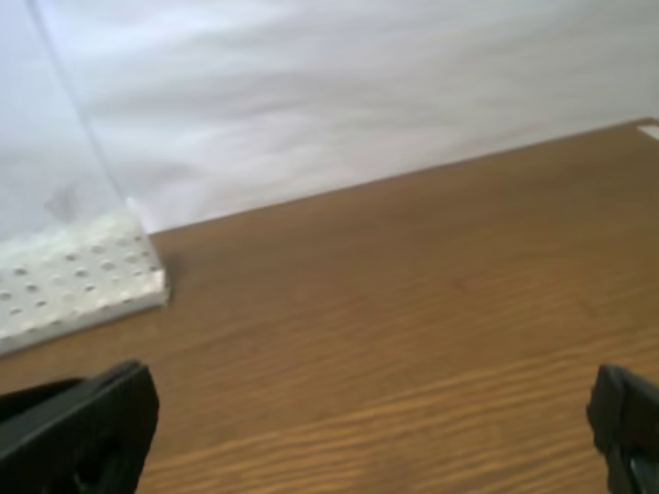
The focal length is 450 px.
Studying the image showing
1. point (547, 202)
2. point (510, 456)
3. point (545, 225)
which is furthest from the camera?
point (547, 202)

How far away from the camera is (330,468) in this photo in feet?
0.918

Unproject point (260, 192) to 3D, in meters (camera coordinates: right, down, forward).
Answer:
(-0.094, -0.075, 0.636)

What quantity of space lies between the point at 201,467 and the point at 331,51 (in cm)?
47.1

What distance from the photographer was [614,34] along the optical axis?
1.915 feet

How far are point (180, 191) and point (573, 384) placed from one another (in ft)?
1.716

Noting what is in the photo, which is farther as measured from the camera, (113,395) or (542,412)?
(542,412)

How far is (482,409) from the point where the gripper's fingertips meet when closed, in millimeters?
226

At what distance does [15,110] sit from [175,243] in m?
0.231

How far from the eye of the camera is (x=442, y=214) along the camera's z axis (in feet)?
1.723

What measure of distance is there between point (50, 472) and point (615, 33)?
2.453ft

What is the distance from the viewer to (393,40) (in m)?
0.556

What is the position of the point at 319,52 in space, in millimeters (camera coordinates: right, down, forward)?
(-11, -239, 557)

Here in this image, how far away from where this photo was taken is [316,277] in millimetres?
466

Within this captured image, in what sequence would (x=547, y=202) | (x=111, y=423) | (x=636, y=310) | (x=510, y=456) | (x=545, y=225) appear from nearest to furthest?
(x=111, y=423) < (x=510, y=456) < (x=636, y=310) < (x=545, y=225) < (x=547, y=202)

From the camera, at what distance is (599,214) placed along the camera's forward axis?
0.457 m

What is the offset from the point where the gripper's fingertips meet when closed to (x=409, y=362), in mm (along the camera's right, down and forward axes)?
(52, 57, 240)

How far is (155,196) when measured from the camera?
62.6 cm

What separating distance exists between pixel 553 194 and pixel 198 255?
43.4 cm

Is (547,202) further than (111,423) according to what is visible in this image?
Yes

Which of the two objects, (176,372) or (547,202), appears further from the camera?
(547,202)

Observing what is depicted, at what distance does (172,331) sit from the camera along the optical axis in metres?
0.440

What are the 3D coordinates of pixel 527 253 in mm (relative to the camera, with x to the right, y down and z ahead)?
(195, 6, 425)

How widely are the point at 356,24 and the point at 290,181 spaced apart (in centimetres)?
21.8

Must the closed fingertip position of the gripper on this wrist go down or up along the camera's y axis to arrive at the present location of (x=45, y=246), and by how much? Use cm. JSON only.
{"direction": "up", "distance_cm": 3.2}

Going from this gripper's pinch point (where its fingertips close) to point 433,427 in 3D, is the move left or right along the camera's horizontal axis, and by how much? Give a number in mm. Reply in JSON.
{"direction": "right", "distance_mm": 58}

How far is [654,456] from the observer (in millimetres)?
72
